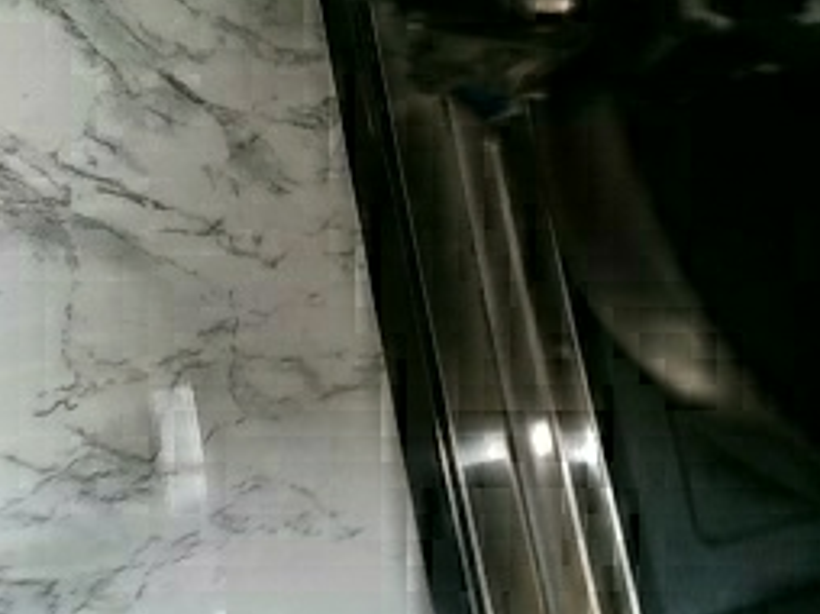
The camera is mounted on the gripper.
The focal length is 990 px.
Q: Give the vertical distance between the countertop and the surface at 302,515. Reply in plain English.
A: Its height is 0.0 centimetres.
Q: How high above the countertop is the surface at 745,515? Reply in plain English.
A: It's 3.3 centimetres up.
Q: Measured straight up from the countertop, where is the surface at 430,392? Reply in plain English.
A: Its height is 3.4 centimetres.
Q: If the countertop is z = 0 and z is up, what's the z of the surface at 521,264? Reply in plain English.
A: It's 4.4 centimetres up.
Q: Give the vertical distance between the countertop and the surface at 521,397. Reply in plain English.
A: It's 4.2 centimetres up.
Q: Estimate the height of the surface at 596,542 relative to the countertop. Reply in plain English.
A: It's 4.5 centimetres up.
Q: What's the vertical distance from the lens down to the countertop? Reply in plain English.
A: The camera is at 22.4 centimetres.
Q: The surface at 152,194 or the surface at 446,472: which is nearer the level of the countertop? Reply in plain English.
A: The surface at 152,194 is lower.
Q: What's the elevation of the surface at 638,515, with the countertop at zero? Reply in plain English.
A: It's 3.5 centimetres up.
